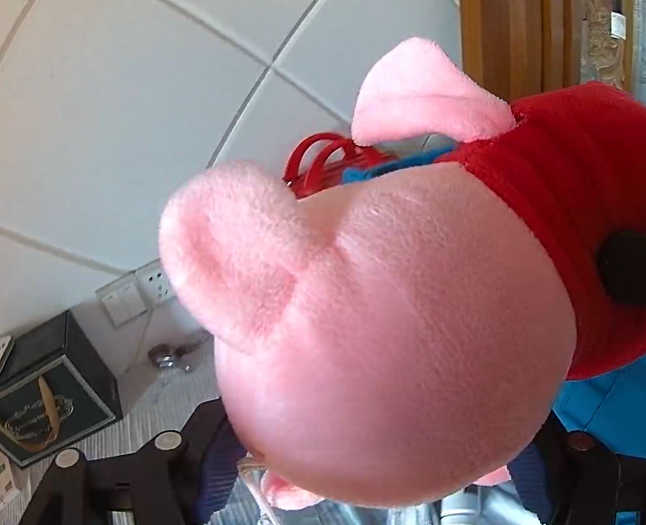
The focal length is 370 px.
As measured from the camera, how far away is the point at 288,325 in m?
0.071

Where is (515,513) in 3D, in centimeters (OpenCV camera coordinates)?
(21.5, 29.6, 32.1)

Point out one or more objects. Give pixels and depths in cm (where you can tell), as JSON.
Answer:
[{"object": "black gift box", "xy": [38, 392]}, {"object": "pink plush pig", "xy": [384, 332], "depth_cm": 6.7}]

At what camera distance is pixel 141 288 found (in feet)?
1.961

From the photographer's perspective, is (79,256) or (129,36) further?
(79,256)

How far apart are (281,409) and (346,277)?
2.8 cm

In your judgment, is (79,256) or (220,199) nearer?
(220,199)

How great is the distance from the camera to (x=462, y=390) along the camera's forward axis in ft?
0.216

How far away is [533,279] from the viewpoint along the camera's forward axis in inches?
2.81

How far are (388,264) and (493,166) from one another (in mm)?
40

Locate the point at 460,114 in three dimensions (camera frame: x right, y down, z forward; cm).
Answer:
(3.8, -4.3, 9.5)

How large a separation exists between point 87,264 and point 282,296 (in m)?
0.602

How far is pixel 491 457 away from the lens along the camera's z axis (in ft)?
0.224

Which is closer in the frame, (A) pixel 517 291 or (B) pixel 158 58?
(A) pixel 517 291

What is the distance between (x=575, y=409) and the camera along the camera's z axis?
21.6 cm

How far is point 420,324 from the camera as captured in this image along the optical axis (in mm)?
67

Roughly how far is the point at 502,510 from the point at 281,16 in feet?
2.590

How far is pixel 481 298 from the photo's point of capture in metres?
0.069
